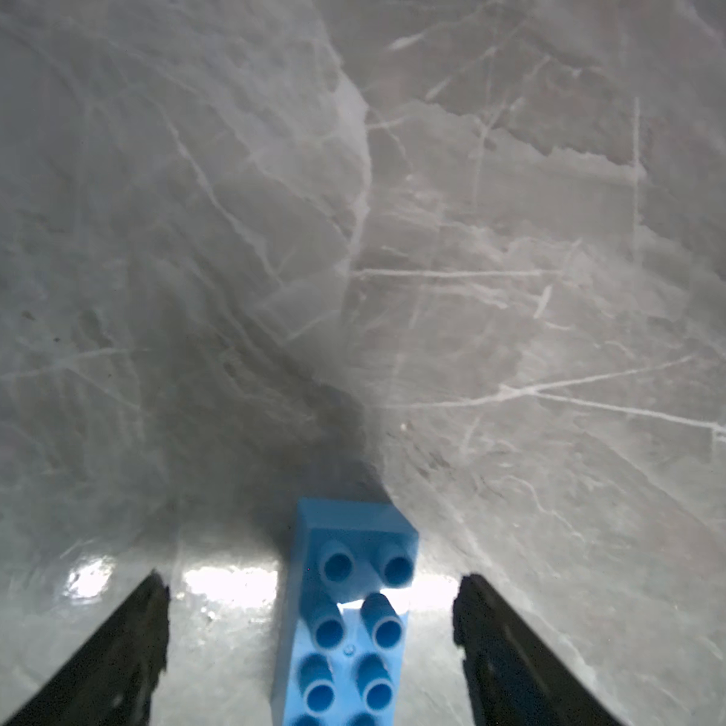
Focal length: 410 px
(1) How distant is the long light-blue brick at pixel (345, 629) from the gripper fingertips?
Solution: 16mm
